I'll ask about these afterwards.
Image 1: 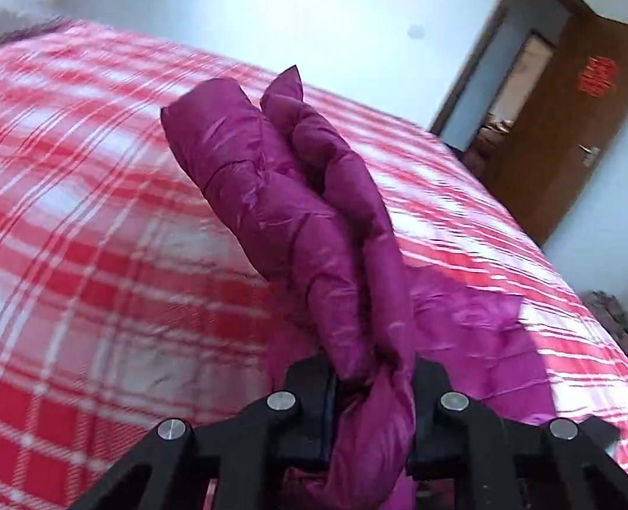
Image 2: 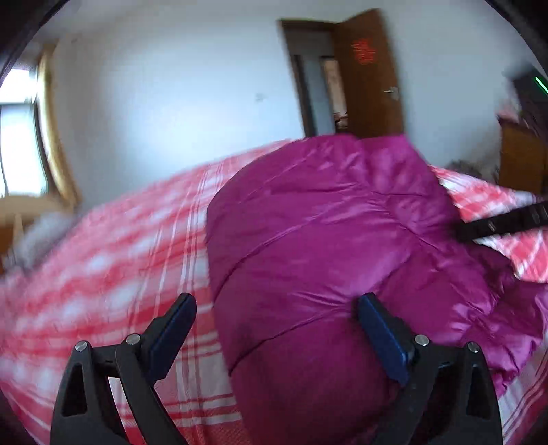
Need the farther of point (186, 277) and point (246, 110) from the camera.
Point (246, 110).
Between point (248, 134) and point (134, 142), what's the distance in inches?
Around 48.7 inches.
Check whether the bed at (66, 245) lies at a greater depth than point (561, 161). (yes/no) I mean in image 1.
No.
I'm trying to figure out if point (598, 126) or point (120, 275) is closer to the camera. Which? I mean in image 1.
Point (120, 275).
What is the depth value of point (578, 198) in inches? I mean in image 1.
Around 74.6 inches.
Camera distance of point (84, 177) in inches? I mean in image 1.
Around 14.6 inches.
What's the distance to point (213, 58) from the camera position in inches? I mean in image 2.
Around 60.3 inches.
